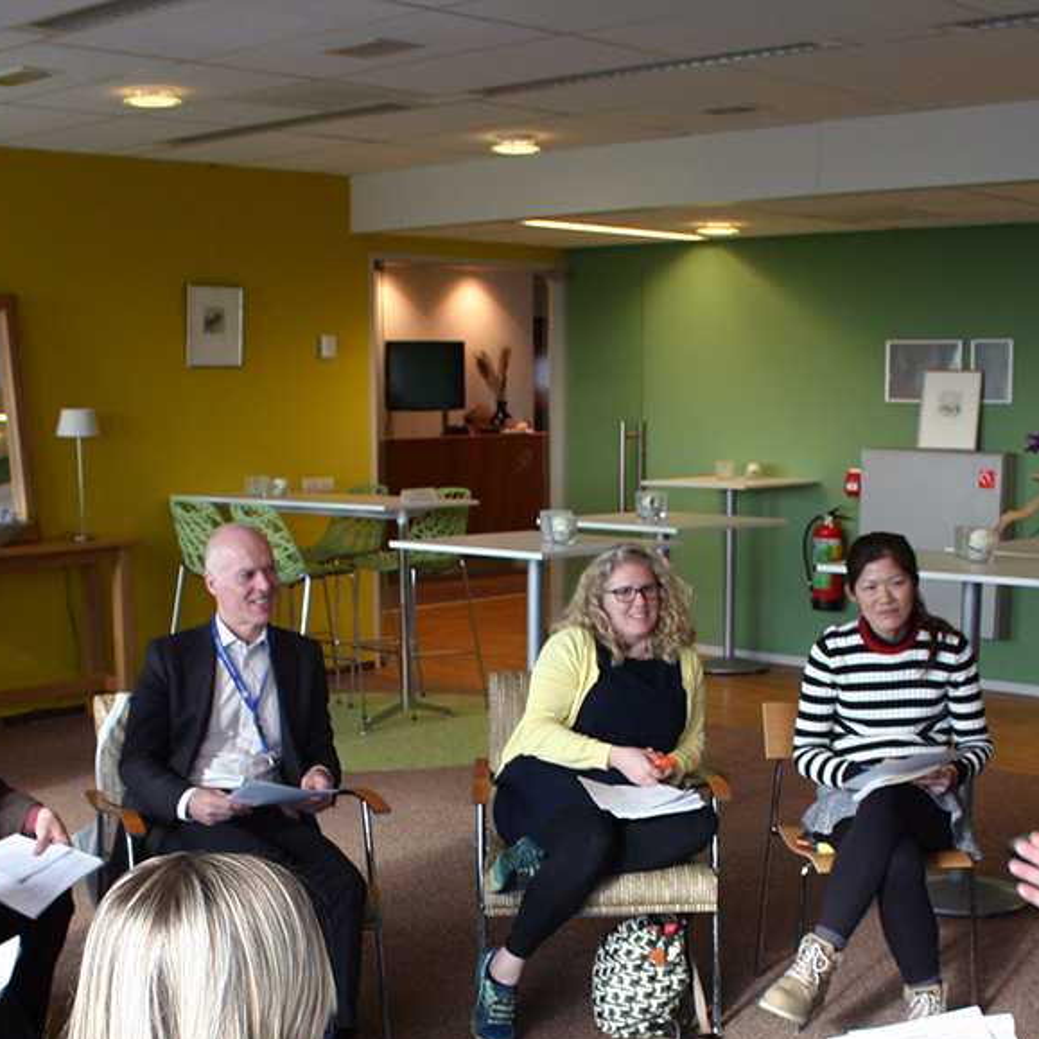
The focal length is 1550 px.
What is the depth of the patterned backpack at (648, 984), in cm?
365.0
